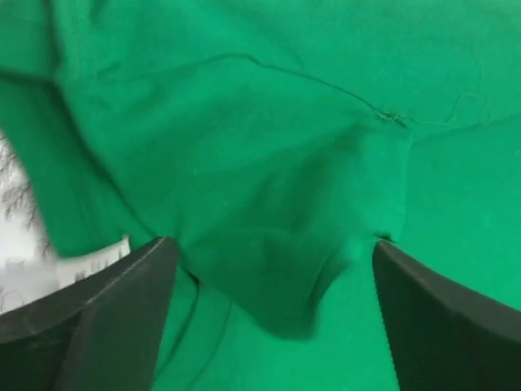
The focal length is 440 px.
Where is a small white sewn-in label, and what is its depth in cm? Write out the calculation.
Position in the image: (77, 269)
Endpoints: (57, 275), (129, 250)
Apparent size = sqrt((129 - 57)^2 + (275 - 250)^2) = 76 px
True size: about 2.9 cm
Depth = focal length * true size / apparent size = 440 * 2.9 / 76 = 16.8 cm
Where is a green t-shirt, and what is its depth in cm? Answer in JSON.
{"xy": [277, 120], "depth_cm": 21.5}
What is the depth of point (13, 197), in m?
0.177
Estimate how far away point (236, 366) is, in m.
0.218
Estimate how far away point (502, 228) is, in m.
0.322
